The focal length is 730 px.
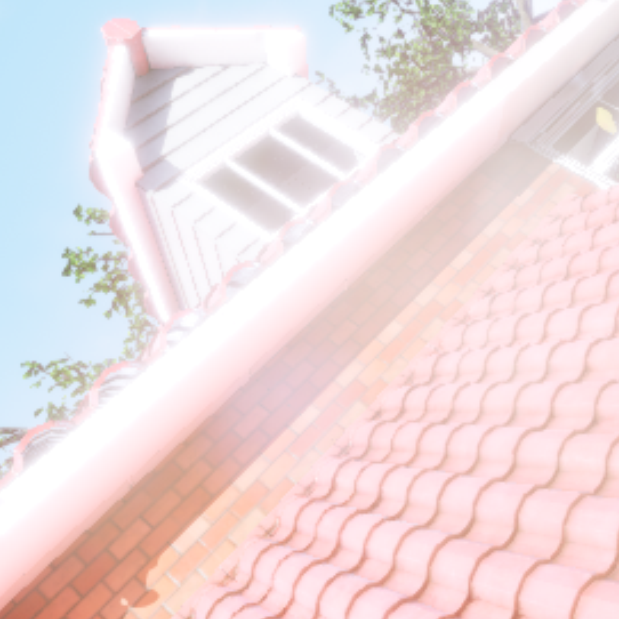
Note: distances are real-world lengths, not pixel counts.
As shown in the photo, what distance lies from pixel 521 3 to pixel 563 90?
34.7 ft

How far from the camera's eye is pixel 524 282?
5.13m

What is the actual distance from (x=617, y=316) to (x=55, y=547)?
3.47m

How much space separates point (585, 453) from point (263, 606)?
6.18 feet

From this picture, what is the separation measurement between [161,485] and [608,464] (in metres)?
2.95

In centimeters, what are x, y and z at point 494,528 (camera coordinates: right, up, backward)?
(80, -94, -306)

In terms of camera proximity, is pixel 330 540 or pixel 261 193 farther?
pixel 261 193

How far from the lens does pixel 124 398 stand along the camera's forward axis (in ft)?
14.8

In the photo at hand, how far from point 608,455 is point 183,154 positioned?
4721 millimetres

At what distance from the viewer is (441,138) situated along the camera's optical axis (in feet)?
18.4

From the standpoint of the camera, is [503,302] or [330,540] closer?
[330,540]

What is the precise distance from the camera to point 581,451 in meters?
3.00

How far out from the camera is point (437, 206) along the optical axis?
19.8 feet

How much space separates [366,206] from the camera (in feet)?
17.2

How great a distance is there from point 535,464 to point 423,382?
1679mm

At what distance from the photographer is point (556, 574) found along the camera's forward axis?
8.28ft

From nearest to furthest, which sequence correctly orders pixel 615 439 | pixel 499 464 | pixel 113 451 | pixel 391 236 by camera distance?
pixel 615 439 < pixel 499 464 < pixel 113 451 < pixel 391 236

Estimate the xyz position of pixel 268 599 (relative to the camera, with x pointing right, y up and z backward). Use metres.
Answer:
(-0.18, -1.50, -3.91)

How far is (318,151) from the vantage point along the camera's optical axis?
6889 millimetres

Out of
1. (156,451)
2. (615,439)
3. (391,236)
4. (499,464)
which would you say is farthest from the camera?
(391,236)

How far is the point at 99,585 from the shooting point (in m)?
4.52

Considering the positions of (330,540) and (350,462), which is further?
(350,462)

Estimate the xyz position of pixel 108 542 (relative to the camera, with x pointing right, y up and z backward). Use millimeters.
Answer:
(-1154, -1386, -4659)
